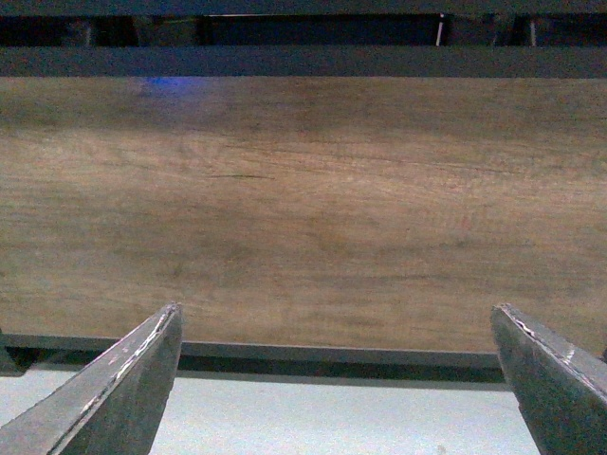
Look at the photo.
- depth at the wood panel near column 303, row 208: 18.3 inches
